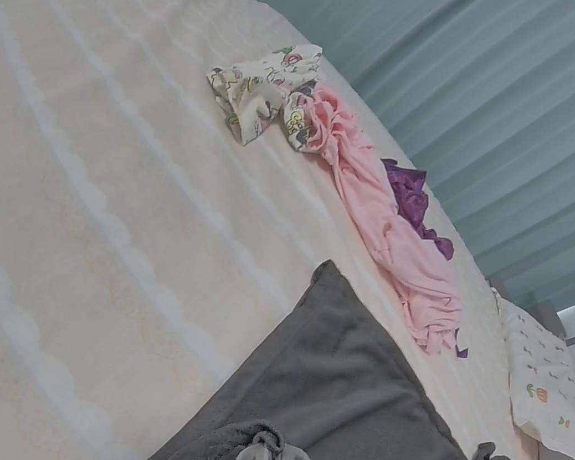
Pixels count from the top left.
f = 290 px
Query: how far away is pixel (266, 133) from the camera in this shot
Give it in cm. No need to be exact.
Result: 38 cm
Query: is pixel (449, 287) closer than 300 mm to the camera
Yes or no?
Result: No
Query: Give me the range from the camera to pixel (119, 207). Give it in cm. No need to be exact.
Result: 18 cm
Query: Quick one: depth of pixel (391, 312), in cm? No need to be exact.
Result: 34 cm
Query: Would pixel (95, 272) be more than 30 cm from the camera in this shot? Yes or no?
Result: No
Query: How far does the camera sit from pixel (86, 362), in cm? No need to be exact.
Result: 11 cm
